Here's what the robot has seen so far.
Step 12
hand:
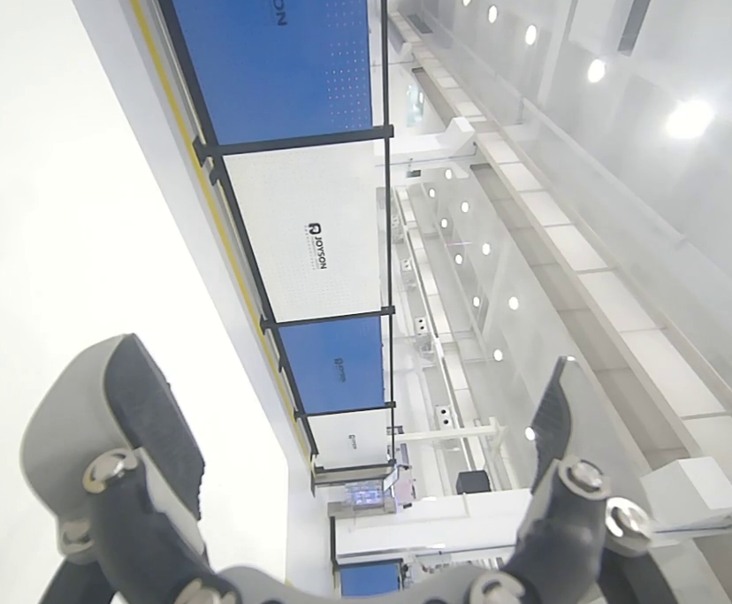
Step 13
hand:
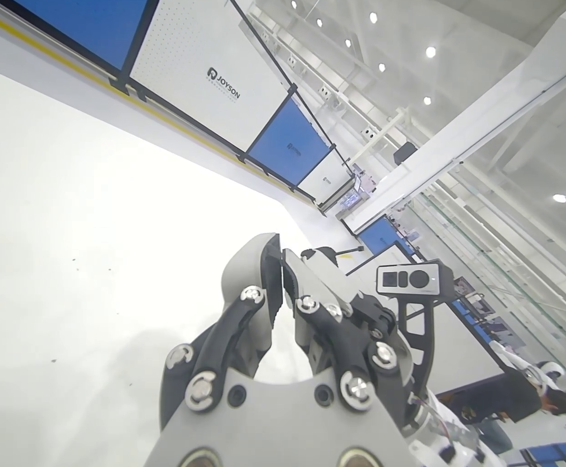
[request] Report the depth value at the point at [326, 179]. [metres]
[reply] The distance between the lens and the point at [326, 179] is 3.6m.
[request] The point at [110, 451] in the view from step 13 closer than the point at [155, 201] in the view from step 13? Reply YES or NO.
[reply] YES
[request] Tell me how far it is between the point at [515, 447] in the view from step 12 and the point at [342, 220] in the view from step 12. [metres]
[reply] The point at [515, 447] in the view from step 12 and the point at [342, 220] in the view from step 12 are 4.9m apart.
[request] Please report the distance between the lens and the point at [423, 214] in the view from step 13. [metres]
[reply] The camera sees the point at [423, 214] in the view from step 13 at a depth of 5.2m.
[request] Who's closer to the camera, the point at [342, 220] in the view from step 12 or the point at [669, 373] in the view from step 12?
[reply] The point at [342, 220] in the view from step 12 and the point at [669, 373] in the view from step 12 differ in depth, and the closer of them is the point at [342, 220] in the view from step 12.
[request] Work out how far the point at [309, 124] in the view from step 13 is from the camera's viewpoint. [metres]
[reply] The point at [309, 124] in the view from step 13 lies at roughly 2.6m from the camera.
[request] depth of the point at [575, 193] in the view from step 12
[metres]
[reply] The scene depth at the point at [575, 193] in the view from step 12 is 4.9m.
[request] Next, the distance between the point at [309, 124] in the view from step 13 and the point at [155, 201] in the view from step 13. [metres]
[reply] Between the point at [309, 124] in the view from step 13 and the point at [155, 201] in the view from step 13, the distance is 2.6m.
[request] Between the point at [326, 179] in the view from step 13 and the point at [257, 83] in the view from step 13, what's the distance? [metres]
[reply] Taking depth into account, the point at [326, 179] in the view from step 13 and the point at [257, 83] in the view from step 13 are 2.0m apart.
